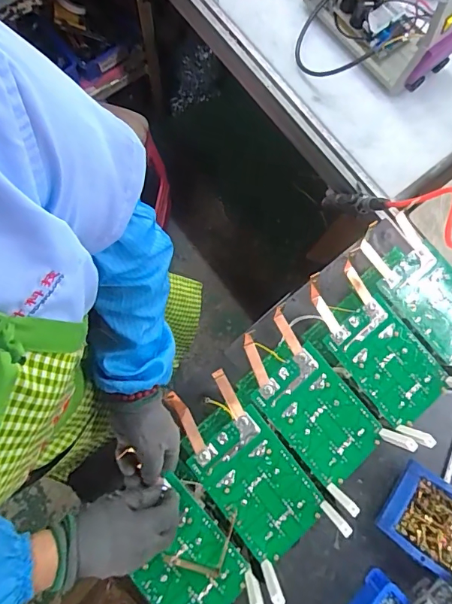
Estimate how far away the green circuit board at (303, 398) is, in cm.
61.1
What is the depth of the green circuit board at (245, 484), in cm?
57.3
